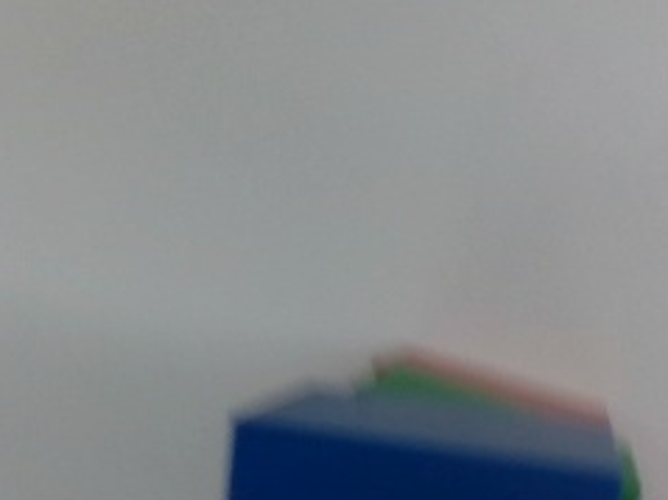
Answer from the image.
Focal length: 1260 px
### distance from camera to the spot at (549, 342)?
282 mm

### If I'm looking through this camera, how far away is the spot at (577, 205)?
282 mm

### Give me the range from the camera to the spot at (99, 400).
297 mm

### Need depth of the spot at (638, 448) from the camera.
278 mm

